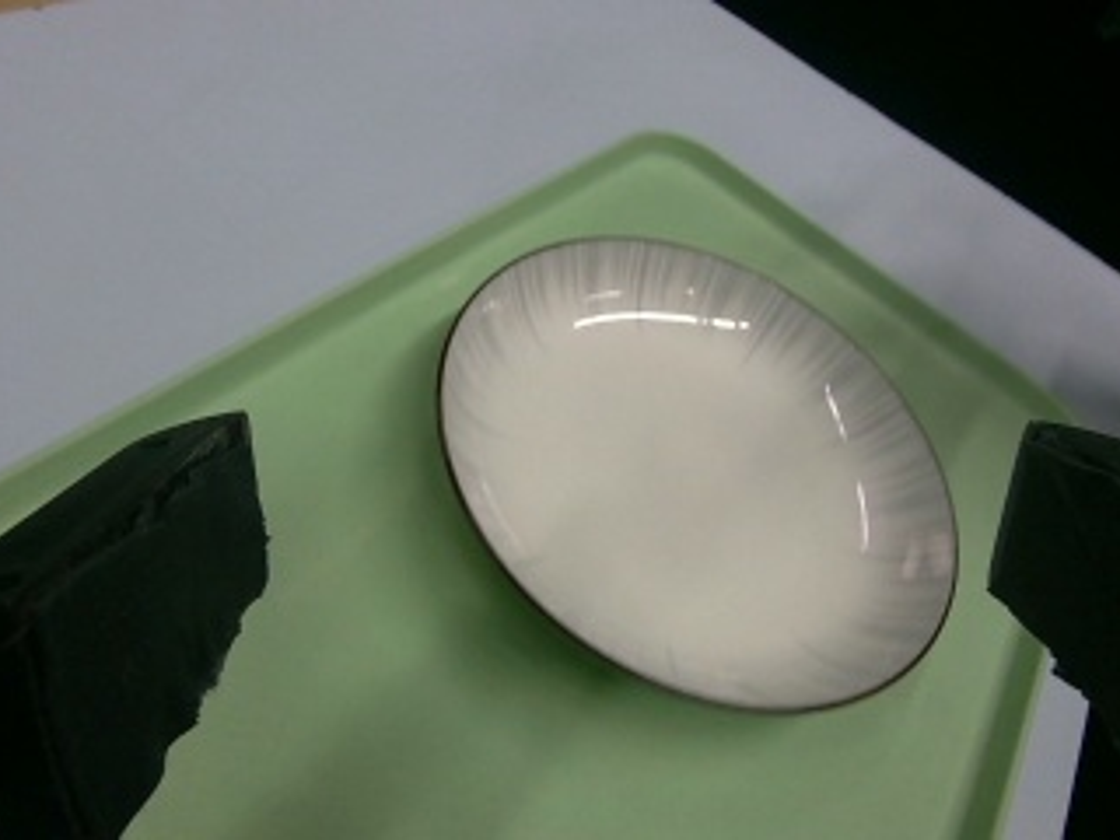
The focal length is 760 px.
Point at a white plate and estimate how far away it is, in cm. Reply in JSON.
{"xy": [698, 474], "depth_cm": 27.6}
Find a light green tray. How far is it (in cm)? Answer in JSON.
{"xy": [414, 715], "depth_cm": 20.1}
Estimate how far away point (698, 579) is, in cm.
24.9
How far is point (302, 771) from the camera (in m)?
0.186
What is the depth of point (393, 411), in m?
0.255
